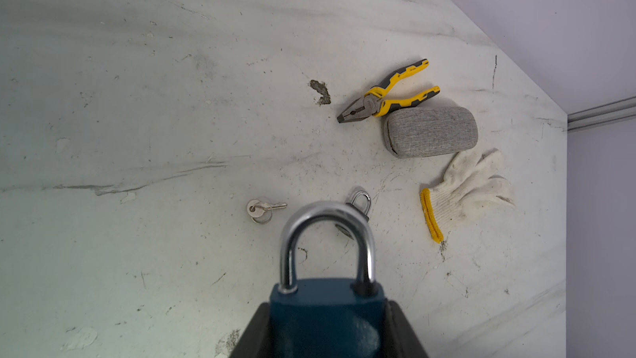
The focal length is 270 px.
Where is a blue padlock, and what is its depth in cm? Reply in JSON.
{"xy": [326, 313], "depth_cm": 8.0}
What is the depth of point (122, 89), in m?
0.217
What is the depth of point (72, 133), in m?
0.199
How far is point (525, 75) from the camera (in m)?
0.549
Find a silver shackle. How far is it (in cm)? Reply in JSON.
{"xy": [340, 213], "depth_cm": 8.4}
